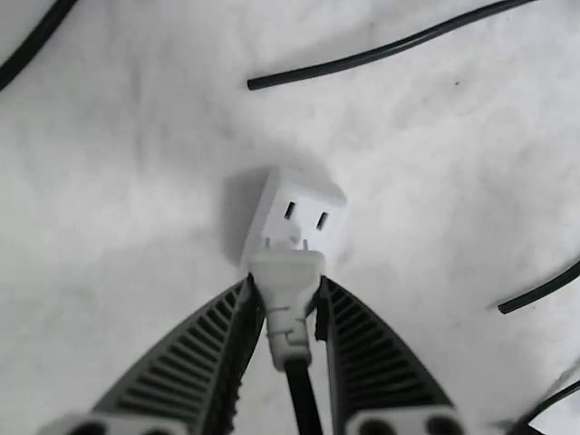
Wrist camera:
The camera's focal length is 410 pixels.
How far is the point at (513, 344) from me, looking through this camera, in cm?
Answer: 20.9 centimetres
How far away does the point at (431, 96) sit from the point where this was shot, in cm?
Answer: 16.5 centimetres
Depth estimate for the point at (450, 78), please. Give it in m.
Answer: 0.164 metres
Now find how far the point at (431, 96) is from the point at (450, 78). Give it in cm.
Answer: 1.0 centimetres
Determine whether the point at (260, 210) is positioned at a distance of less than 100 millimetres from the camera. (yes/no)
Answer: no
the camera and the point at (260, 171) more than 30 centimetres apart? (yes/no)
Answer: no
